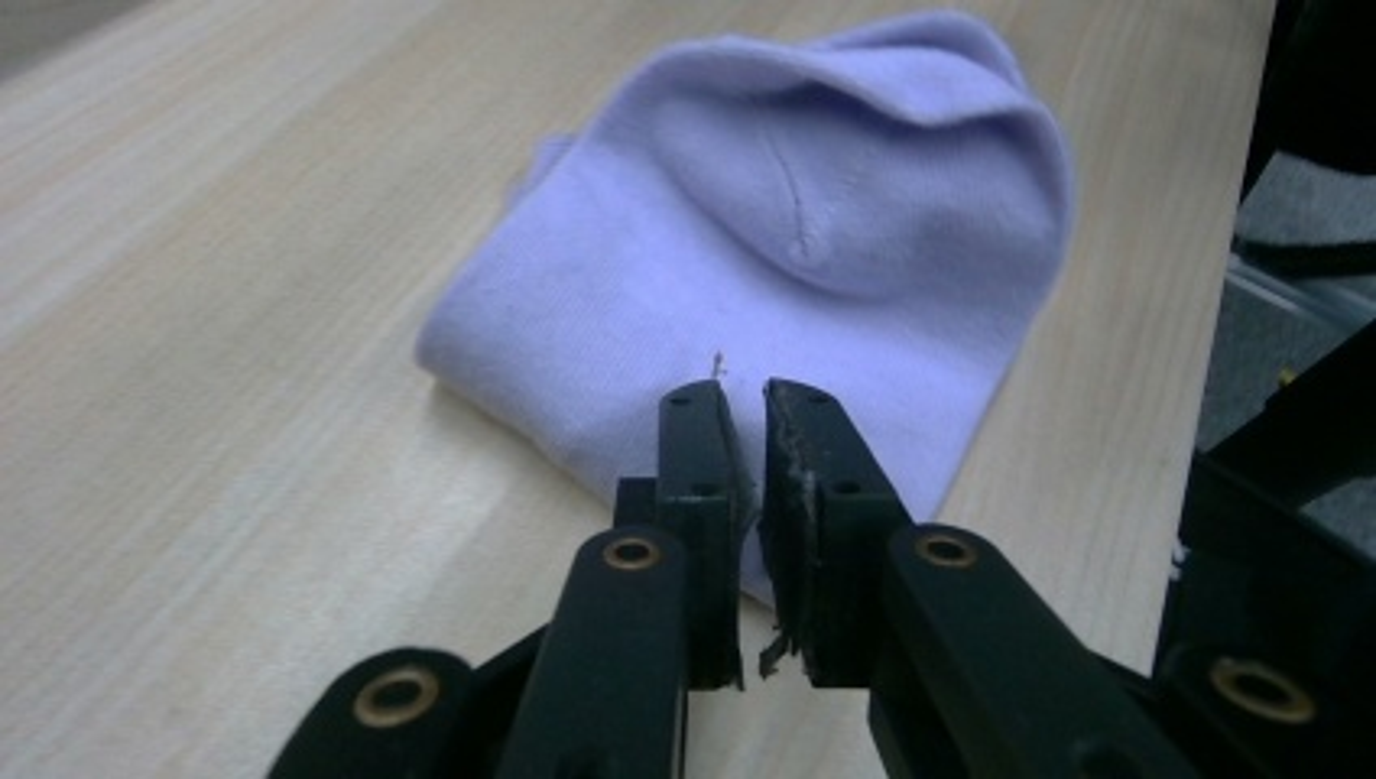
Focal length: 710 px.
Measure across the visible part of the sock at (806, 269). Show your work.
True span ≈ 8.4 cm
Endpoints: (592, 125), (990, 394)
Span in pixels = √((990 - 592)² + (394 - 125)²) = 480 px
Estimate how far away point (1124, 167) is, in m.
0.186
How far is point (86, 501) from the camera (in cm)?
10.4
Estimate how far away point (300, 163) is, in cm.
13.9
